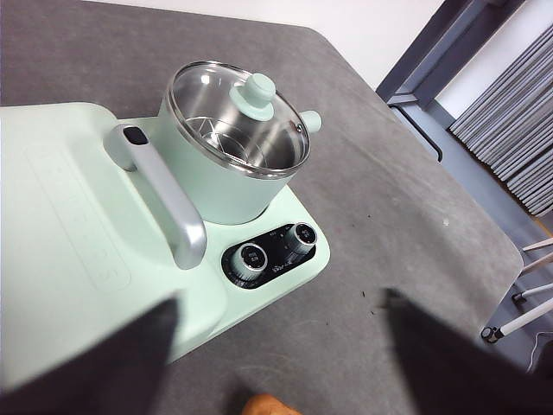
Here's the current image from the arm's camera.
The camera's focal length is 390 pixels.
> What forward advance puts the fingertips level with the lid, in inches?
12.1
> Left or right: where is the lid relative to the jaws?
left
> How far is the lid from the tool's pointing line, up or down, in the wrist camera image, in inches? Count up as positive.
0.9
